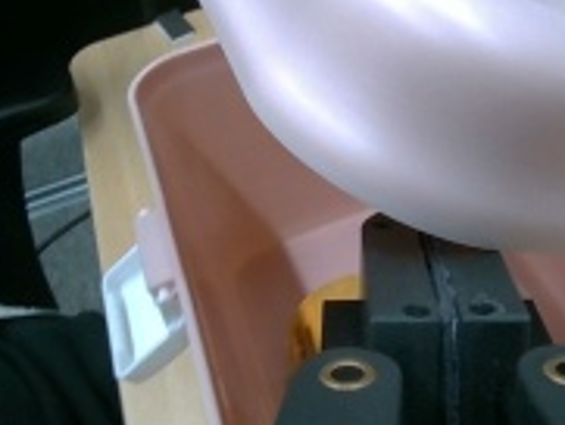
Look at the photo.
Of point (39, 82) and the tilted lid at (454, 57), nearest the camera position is the tilted lid at (454, 57).
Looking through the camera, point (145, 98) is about 28 cm away.
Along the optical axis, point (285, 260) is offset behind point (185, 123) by 6 cm.
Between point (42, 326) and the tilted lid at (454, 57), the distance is 36 cm.
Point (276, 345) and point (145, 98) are 13 cm apart.
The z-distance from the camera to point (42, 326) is 40 cm.
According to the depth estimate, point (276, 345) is 32 cm from the camera.
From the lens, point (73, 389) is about 36 cm away.
